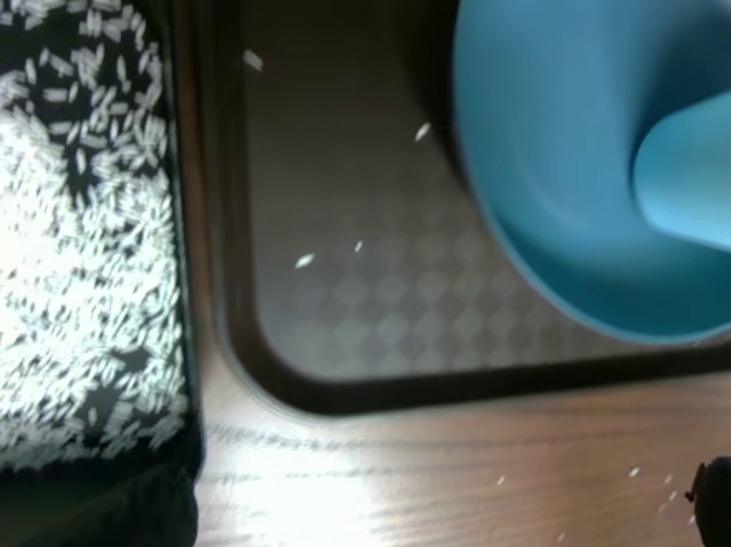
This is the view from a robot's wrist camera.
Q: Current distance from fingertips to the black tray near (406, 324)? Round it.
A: 14 centimetres.
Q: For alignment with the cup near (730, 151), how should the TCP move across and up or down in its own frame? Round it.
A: 10 centimetres right, then 4 centimetres up.
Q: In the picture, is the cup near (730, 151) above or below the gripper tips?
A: Above.
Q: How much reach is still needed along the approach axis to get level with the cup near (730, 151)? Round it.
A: 13 centimetres.
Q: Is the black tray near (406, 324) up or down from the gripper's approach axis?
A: Down.
